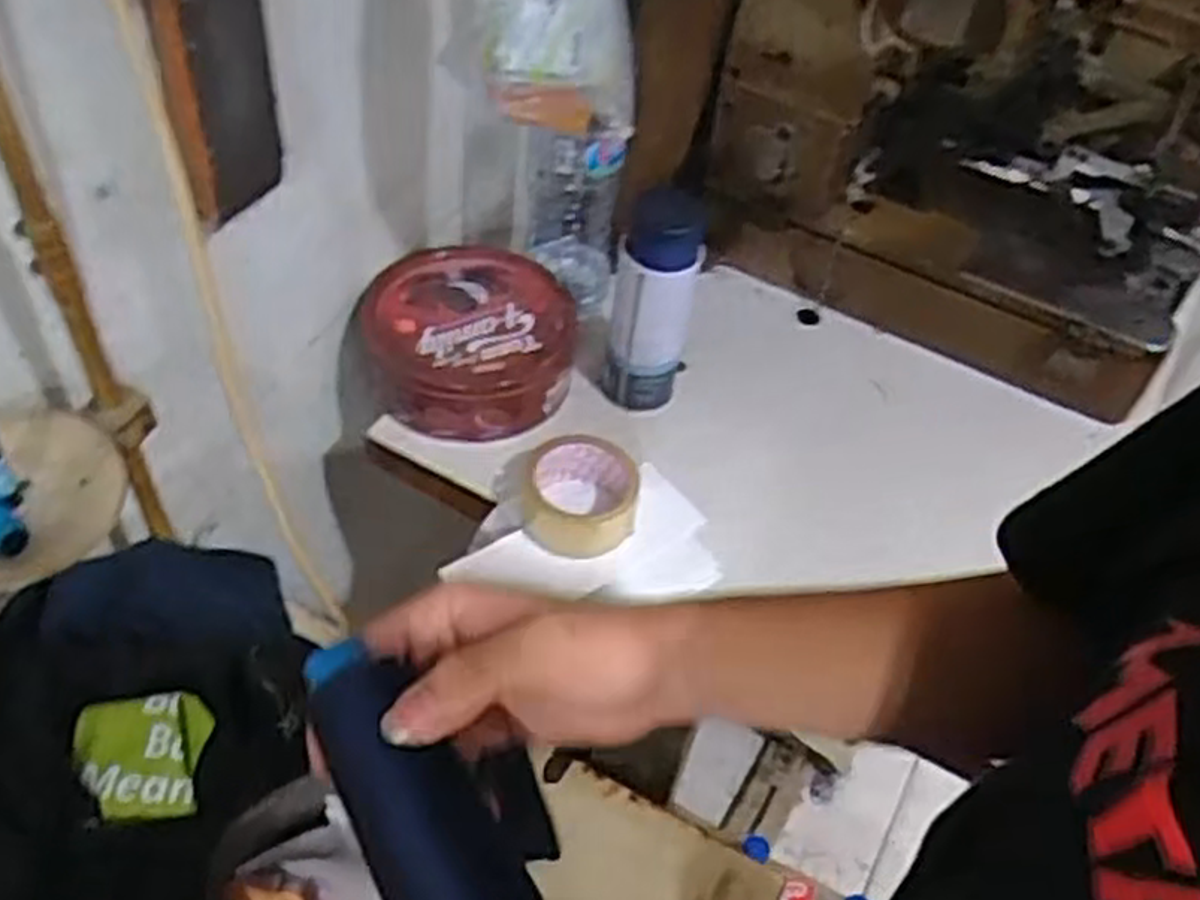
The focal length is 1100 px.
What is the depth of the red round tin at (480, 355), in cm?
97.5
